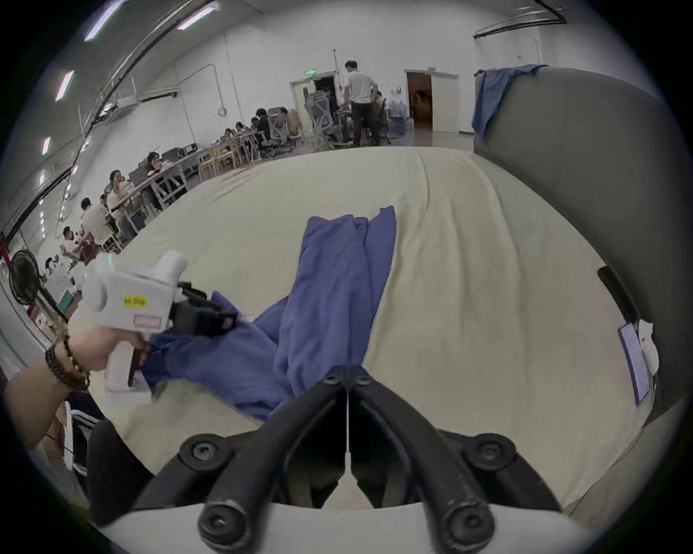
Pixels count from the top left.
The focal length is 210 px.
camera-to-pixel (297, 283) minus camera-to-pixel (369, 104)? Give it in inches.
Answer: Around -93.0 inches.
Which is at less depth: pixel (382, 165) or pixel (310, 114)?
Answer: Pixel (382, 165).
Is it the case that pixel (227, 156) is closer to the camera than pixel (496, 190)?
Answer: No.
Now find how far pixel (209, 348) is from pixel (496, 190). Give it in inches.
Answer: Around 32.0 inches.
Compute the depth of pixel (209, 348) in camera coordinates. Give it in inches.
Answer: Around 9.4 inches.
